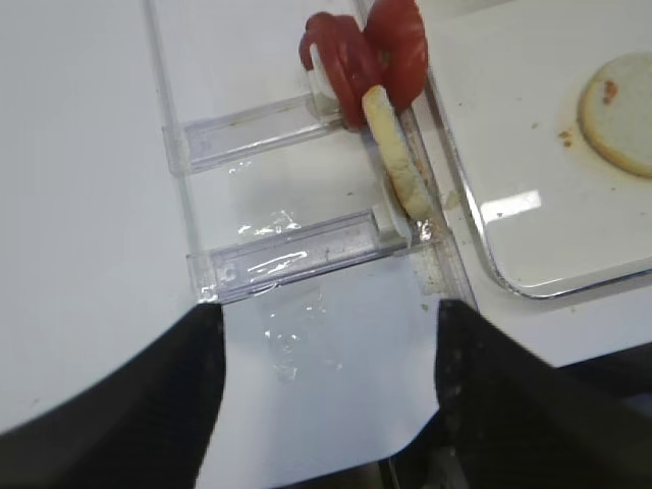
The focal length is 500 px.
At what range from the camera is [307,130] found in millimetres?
375

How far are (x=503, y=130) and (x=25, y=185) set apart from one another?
14.14 inches

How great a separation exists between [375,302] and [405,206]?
82 millimetres

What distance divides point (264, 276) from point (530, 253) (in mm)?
183

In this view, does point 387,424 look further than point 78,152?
No

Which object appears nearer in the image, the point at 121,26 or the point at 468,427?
the point at 468,427

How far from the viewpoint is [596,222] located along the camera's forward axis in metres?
0.339

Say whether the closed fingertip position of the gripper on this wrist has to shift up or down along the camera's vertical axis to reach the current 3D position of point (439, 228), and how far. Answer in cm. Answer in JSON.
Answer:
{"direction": "up", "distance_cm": 2.2}

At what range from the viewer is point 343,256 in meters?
0.350

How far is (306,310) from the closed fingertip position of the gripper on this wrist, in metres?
0.225

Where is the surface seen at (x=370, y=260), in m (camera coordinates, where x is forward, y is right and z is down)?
(0.348, 0.030, 0.028)

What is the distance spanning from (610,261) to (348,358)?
0.605 feet

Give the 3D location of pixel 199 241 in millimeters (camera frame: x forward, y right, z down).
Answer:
(361, -93, 15)

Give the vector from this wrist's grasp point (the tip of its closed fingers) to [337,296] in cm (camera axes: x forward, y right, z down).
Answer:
(22.3, 0.6, 2.5)

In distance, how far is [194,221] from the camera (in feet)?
1.200

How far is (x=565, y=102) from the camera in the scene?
359 mm

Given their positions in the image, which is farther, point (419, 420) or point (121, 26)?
point (121, 26)

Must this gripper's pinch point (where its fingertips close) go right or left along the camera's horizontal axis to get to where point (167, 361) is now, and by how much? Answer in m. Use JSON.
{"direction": "left", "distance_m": 0.029}

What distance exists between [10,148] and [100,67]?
0.307ft

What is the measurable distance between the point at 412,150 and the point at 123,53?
0.800ft

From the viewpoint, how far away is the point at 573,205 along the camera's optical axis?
0.343 meters

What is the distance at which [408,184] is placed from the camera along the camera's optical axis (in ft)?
0.922

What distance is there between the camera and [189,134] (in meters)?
0.382

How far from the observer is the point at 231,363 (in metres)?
0.339

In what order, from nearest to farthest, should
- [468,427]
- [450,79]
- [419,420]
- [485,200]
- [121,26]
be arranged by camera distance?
[468,427], [419,420], [485,200], [450,79], [121,26]

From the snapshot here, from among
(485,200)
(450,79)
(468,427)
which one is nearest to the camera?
(468,427)

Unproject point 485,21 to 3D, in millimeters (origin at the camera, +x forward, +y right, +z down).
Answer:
(380, 120, -150)
